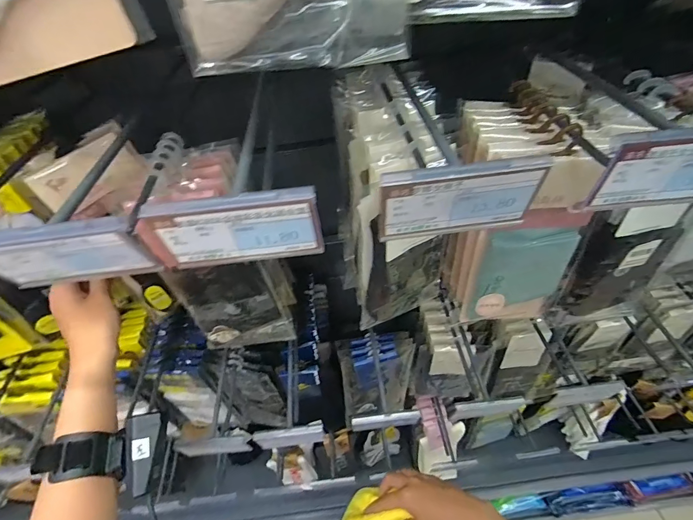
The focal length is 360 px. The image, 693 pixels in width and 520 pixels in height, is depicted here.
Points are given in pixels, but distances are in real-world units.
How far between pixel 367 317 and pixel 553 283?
0.202 m

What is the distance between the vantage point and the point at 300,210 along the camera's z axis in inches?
6.67

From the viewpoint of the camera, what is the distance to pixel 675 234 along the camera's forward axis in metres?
0.334

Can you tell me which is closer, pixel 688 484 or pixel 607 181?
pixel 607 181

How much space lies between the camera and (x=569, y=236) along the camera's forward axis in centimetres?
32.9

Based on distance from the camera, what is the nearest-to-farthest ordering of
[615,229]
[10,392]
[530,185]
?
1. [530,185]
2. [615,229]
3. [10,392]

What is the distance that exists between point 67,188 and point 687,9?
56.8 cm

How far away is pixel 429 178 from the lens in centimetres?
16.6

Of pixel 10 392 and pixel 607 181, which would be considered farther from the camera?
pixel 10 392

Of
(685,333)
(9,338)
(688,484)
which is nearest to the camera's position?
(9,338)

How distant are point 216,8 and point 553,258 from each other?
0.345 metres

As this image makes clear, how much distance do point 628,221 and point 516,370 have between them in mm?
363

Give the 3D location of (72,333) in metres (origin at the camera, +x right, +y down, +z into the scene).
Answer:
(-0.265, 0.072, 0.348)

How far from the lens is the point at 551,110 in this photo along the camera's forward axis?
0.289m

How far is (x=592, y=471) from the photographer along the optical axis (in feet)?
3.098

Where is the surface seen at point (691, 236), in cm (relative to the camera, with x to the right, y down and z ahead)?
(39.8, -2.7, 41.4)

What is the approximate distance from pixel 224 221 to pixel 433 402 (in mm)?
718

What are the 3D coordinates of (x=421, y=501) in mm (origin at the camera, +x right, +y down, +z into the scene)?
(94, 300, 446)

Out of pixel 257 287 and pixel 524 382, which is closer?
pixel 257 287

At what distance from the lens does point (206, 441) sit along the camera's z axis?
432mm

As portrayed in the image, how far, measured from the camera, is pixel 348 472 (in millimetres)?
823

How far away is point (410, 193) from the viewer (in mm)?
170

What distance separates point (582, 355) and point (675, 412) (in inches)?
14.11
